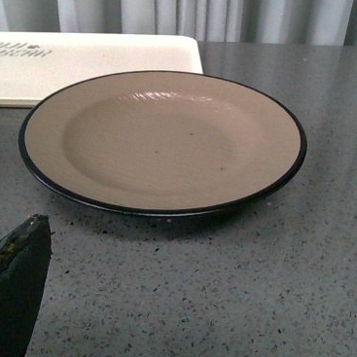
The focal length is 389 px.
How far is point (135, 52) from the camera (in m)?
0.635
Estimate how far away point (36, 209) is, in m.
0.295
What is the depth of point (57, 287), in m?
0.233
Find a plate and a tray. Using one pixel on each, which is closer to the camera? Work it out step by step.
Plate: at (163, 140), depth ≈ 34.1 cm
Tray: at (65, 62), depth ≈ 58.9 cm
Depths: 34.1 < 58.9
Closer to the camera: plate
